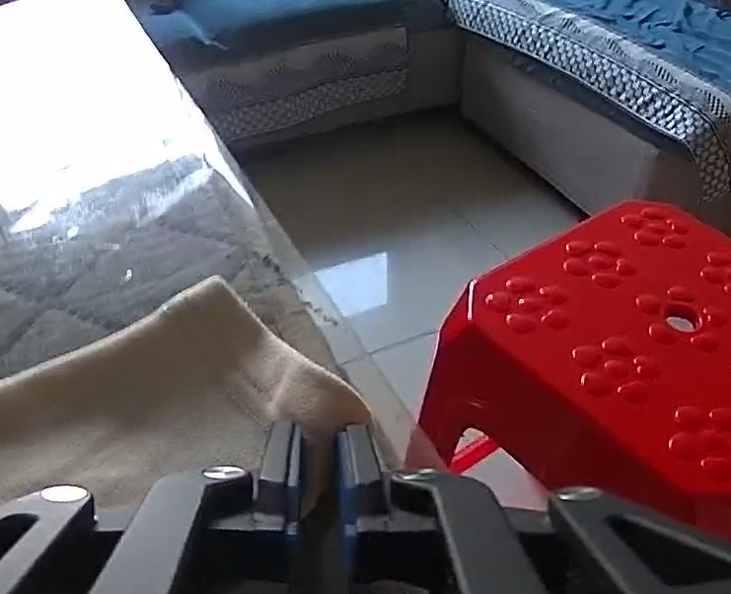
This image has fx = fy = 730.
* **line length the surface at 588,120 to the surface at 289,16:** 0.65 meters
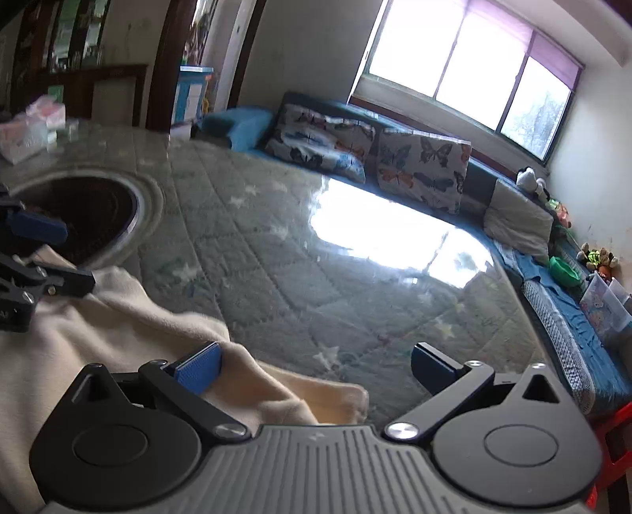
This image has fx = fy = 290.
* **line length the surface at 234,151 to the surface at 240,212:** 0.23 meters
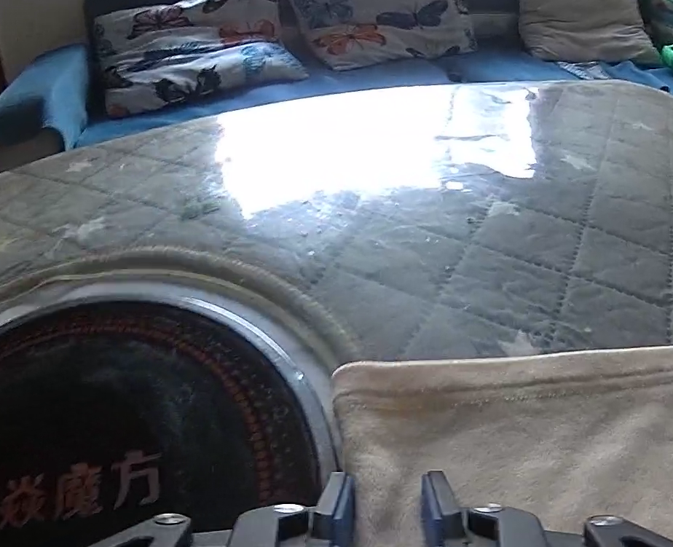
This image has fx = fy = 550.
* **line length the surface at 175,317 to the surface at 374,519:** 0.14 meters
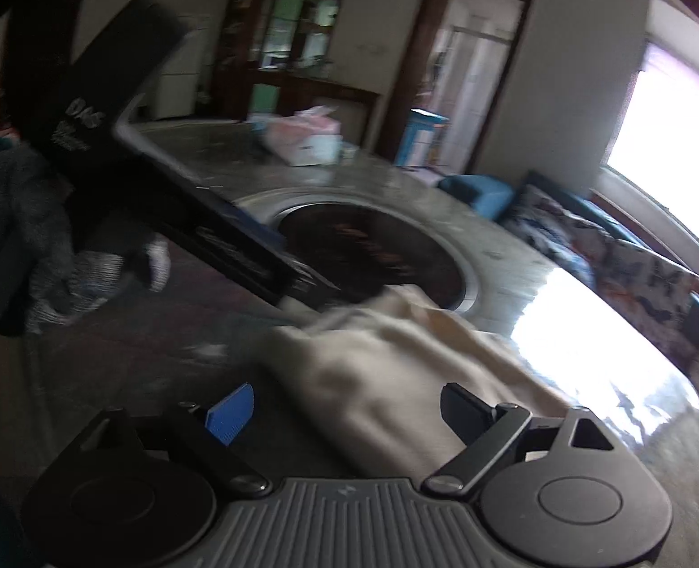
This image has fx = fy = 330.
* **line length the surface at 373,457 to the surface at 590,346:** 0.35 meters
